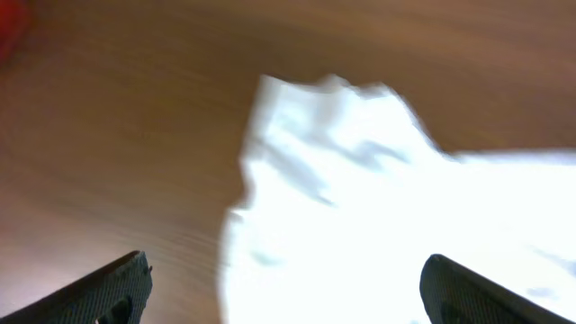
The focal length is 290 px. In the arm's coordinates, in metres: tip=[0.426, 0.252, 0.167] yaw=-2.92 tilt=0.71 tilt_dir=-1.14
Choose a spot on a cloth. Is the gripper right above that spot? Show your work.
Cloth: pixel (363, 202)
Going straight down, the gripper lands at: (320, 249)
Error right in the image ~ 0.039 m
Error up in the image ~ 0.042 m
Image right, in the arm's axes = (cos(yaw), sin(yaw)) = (cos(-2.92), sin(-2.92)) = (-0.976, -0.220)
Image up, in the arm's axes = (-sin(yaw), cos(yaw)) = (0.220, -0.976)
Move = error right * image right + error up * image up = 0.039 * (-0.976, -0.220) + 0.042 * (0.220, -0.976) = (-0.029, -0.050) m
Goal = tip + move = (0.426, 0.252) + (-0.029, -0.050) = (0.397, 0.202) m
Length of the move = sqrt((-0.029)**2 + (-0.050)**2) = 0.058 m
Lined up (within 0.02 m)? 0.058 >= 0.02, so no
